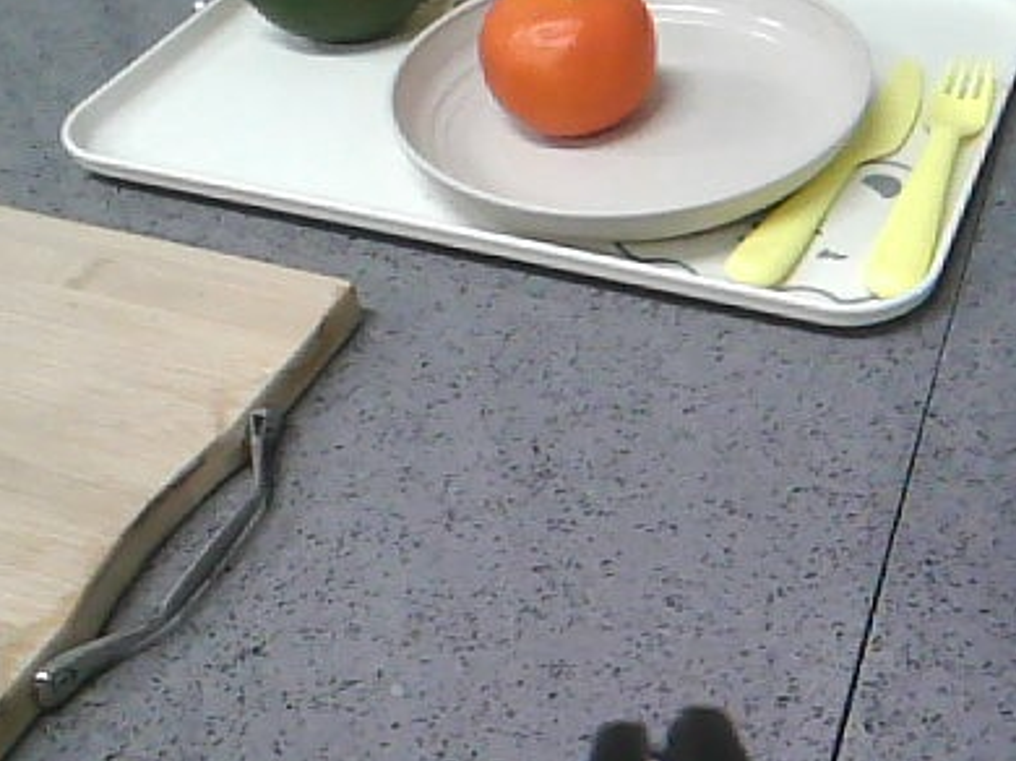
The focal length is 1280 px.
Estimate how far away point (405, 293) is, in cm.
48.2
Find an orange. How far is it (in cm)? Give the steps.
Location: (566, 48)
Edges: (480, 50), (655, 50)
Span in the image = 655 - 480 = 175 px
Real span ≈ 7.0 cm
Depth = focal length * real span / span in the image = 1280 * 7.0 / 175 = 51.2 cm
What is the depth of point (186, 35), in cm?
60.6
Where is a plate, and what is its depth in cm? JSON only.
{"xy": [762, 69], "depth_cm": 57.7}
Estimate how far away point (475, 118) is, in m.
0.560
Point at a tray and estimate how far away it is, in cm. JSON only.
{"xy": [235, 113], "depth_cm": 57.1}
